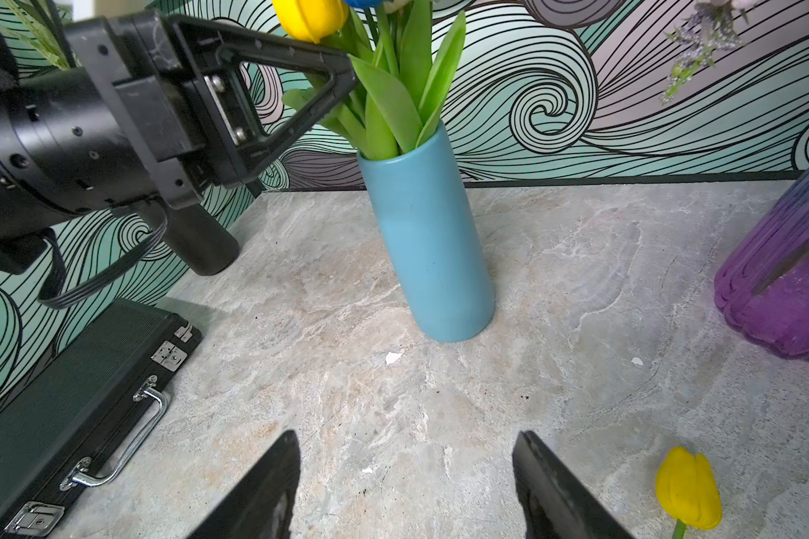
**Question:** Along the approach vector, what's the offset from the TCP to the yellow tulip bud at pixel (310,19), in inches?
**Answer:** Looks like 5.1in.

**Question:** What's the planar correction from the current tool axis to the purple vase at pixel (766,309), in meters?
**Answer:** Move the gripper 0.292m right and 0.048m down.

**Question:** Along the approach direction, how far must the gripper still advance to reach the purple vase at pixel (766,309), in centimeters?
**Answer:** I'd say 15.0cm.

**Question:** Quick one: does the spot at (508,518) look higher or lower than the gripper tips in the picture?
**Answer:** The spot at (508,518) is lower in the picture.

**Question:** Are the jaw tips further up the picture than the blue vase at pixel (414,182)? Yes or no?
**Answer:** No.

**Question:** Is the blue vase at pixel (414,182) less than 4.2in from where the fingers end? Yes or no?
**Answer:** No.

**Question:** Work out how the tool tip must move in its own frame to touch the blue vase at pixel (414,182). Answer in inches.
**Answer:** Move 0.3in right, 1.6in up and 6.8in forward.

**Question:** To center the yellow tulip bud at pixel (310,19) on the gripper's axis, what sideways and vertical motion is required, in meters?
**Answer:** You'd move 0.048m left and 0.125m up.

